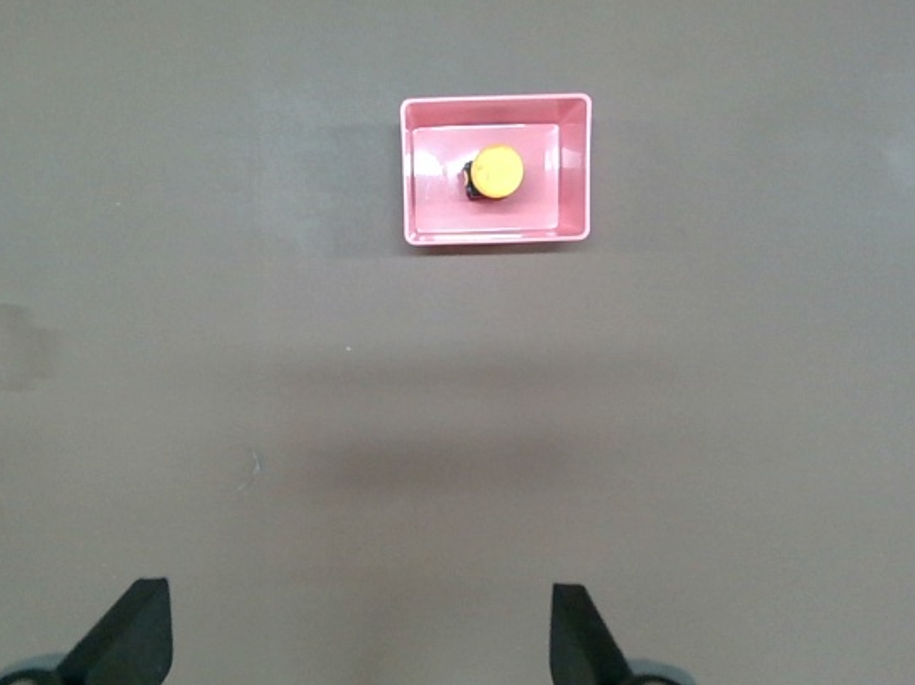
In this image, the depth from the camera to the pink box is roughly 51.4cm.
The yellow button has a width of 4.1cm.
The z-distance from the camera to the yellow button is 48.5cm.
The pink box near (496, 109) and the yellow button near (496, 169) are 6.4cm apart.
